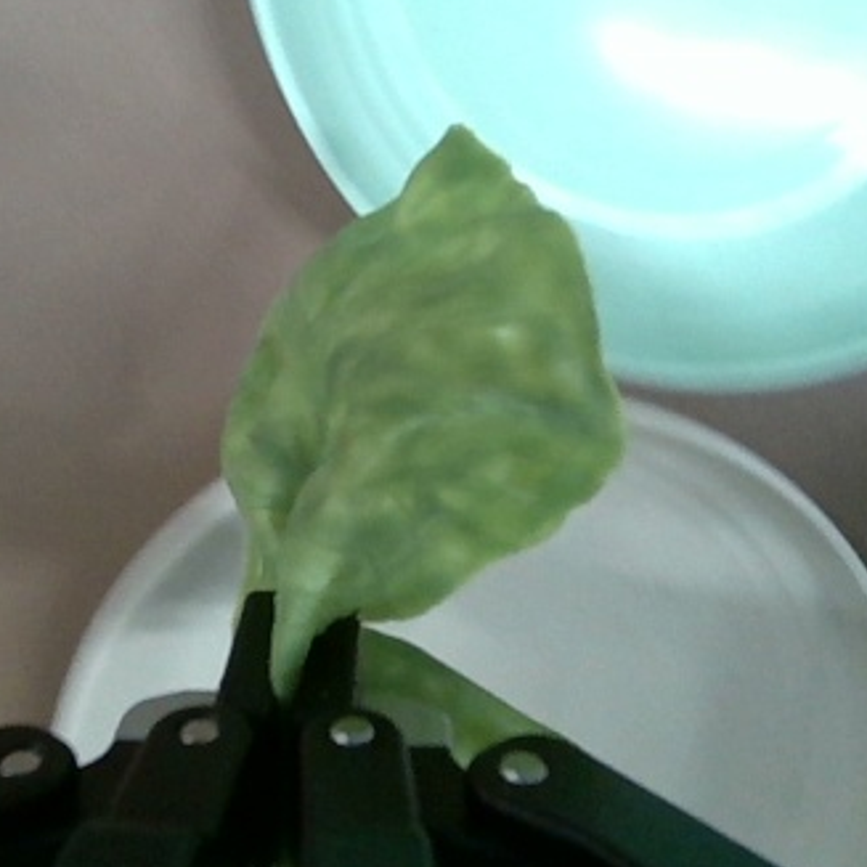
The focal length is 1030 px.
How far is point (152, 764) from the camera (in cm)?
11.0
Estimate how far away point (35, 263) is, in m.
0.226
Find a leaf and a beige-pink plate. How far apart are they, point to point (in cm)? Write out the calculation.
Leaf: pixel (425, 406), depth ≈ 13.4 cm
Beige-pink plate: pixel (730, 645), depth ≈ 24.2 cm
Gap across the image ≈ 10.4 cm
Depth gap = 24.2 − 13.4 = 10.8 cm
Straight-line distance = √(gap across the image² + depth gap²) = √(10.4² + 10.8²) = 15.0 cm
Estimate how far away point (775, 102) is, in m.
0.221
